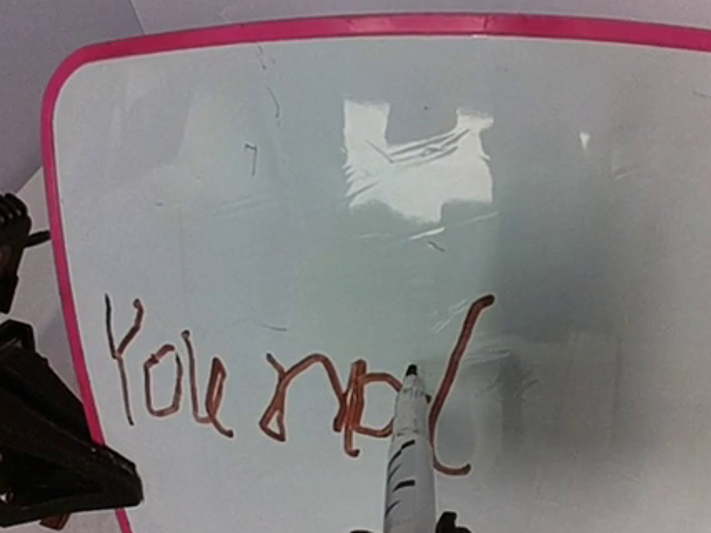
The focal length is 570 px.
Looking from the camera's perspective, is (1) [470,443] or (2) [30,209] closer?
(1) [470,443]

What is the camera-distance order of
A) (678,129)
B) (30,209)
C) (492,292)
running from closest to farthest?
(678,129) < (492,292) < (30,209)

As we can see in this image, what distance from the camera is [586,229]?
13.5 centimetres

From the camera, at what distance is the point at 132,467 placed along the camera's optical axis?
20.7cm

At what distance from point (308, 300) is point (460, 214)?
5.0 cm

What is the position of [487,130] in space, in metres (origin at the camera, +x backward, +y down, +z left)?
(-0.135, -0.033, -0.032)

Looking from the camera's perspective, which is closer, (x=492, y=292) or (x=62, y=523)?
(x=492, y=292)

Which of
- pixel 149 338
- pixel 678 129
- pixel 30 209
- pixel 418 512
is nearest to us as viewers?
pixel 418 512

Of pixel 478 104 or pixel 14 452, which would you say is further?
pixel 14 452

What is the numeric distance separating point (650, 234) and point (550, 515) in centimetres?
9.3

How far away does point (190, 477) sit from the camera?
199 mm

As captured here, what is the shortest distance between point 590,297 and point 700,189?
0.131ft

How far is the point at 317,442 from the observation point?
0.581 feet

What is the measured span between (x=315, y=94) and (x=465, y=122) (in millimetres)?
39

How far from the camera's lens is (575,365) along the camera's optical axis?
146 mm

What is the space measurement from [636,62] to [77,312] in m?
0.19

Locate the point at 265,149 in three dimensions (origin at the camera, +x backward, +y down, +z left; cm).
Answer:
(-15.3, -3.2, 2.5)

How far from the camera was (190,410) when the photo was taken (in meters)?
0.19

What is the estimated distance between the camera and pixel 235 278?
16.8cm

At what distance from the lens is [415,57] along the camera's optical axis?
0.13m

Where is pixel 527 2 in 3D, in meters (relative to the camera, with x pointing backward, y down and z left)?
(-0.461, -0.238, -0.150)

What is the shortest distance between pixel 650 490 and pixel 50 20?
0.74 m

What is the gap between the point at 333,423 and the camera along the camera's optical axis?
0.567 ft
